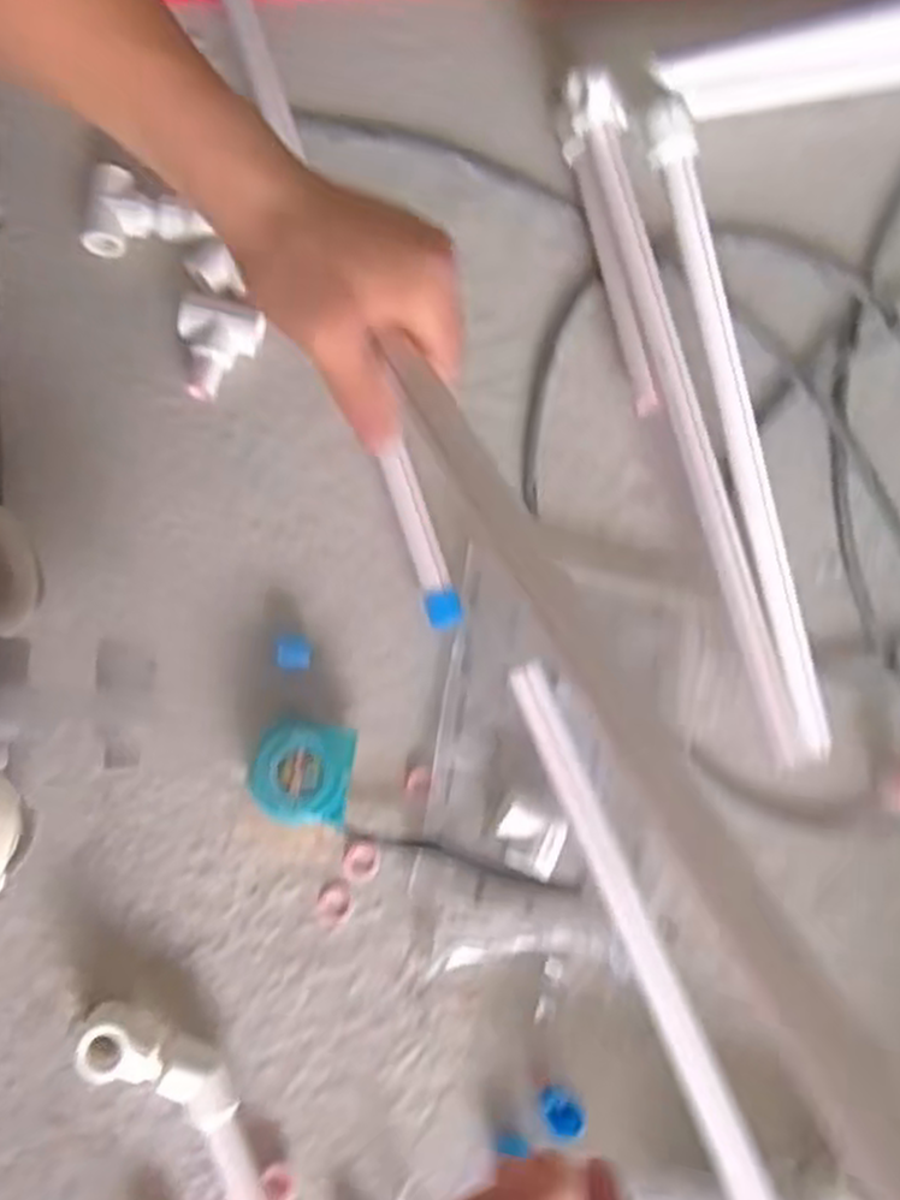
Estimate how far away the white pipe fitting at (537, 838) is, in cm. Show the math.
Edges: (498, 822), (561, 856)
Actual size: about 4.4 cm
Size in the image = sqrt((561 - 498)^2 + (856 - 822)^2) = 72 px
Focal length: about 950 px
Depth = focal length * actual size / size in the image = 950 * 4.4 / 72 = 58.1 cm
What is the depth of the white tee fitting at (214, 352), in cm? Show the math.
Edges: (205, 292), (205, 401)
Actual size: about 7.3 cm
Size in the image = 401 - 292 = 109 px
Depth = focal length * actual size / size in the image = 950 * 7.3 / 109 = 63.6 cm
